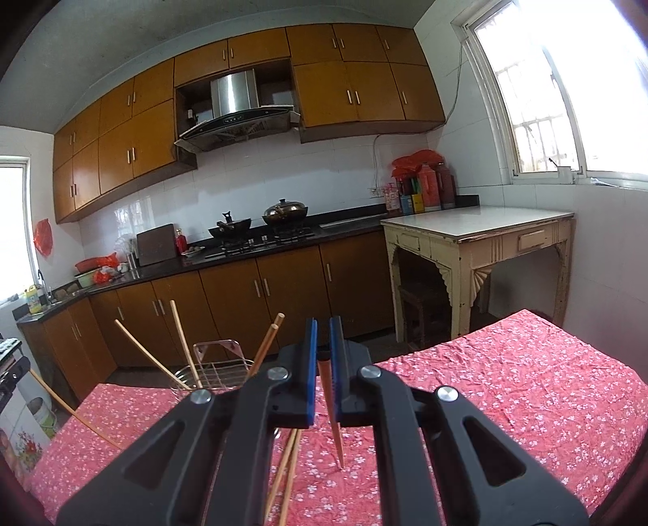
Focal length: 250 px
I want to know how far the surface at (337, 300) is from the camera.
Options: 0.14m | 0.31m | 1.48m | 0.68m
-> 1.48m
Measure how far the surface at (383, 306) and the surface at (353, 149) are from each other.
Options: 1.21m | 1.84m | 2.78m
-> 1.21m
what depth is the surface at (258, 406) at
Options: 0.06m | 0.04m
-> 0.06m
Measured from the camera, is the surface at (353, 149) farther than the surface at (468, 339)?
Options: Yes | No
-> Yes
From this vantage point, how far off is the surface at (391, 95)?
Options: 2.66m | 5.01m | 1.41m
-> 1.41m
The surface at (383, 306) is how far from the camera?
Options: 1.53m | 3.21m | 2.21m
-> 1.53m
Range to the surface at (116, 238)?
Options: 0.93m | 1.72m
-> 1.72m
